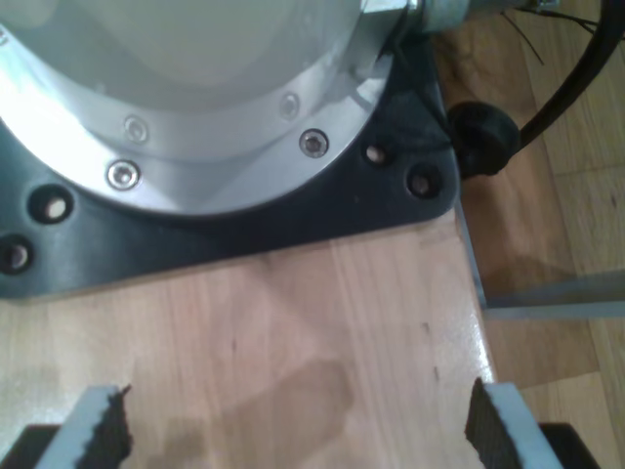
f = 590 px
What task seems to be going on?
No clear task is under way; the gripper is empty and the camera is looking down at a metal base on a wooden surface.

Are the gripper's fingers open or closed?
The gripper's fingers are open, with a wide gap between them.

Tell me the distance from the camera to the black knob at [481, 137]. I need it in m. Digits only.
0.189

Is the spot at [334, 99] at a shallower depth than the spot at [544, 27]? Yes or no?
Yes

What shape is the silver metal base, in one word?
Round

How far is the black mounting plate at [382, 195] from me, looking through this camera? I need it in m. Digits only.
0.188

